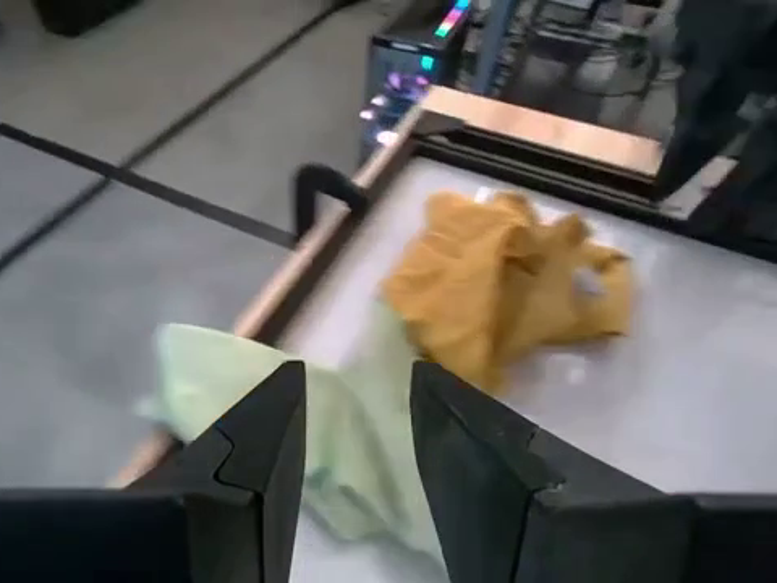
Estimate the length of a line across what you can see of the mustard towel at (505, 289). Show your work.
Actual size ≈ 18.0 cm
Opposite edges: (414, 241), (596, 338)
Apparent size = √((596 − 414)² + (338 − 241)²) = 206 px
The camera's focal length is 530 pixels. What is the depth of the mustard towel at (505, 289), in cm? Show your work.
Distance = focal length × actual size / apparent size = 530 × 18.0 / 206 = 46.3 cm
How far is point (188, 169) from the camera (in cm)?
211.9
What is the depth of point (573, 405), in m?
0.436
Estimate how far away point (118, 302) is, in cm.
165.6
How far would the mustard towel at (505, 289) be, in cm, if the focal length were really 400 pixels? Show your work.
Distance = focal length × actual size / apparent size = 400 × 18.0 / 206 = 35.0 cm
